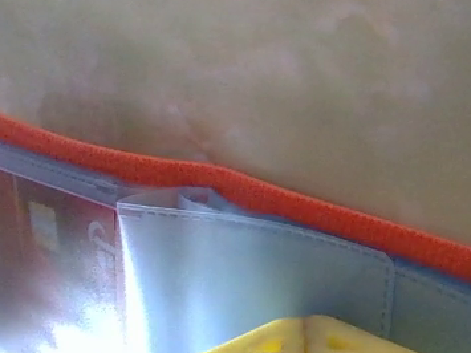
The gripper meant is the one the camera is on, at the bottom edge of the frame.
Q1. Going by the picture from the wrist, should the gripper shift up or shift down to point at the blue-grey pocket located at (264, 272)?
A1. up

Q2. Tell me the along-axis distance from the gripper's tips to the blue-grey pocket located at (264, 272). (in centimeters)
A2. about 0.7 centimetres

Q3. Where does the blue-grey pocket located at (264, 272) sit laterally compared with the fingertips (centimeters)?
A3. 0.7 centimetres left

